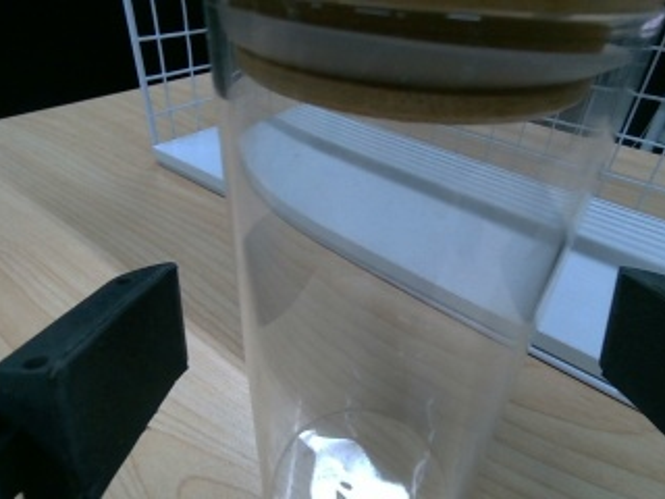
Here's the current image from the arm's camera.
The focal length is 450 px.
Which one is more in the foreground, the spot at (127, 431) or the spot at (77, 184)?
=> spot at (127, 431)
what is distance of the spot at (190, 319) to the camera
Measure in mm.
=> 220
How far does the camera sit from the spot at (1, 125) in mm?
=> 406
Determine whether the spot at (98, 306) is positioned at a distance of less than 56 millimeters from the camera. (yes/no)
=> no
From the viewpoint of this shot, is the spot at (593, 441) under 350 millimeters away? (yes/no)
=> yes
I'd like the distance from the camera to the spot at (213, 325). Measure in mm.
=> 217
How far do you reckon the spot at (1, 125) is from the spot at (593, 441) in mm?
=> 493
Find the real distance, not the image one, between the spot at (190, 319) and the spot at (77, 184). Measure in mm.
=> 173
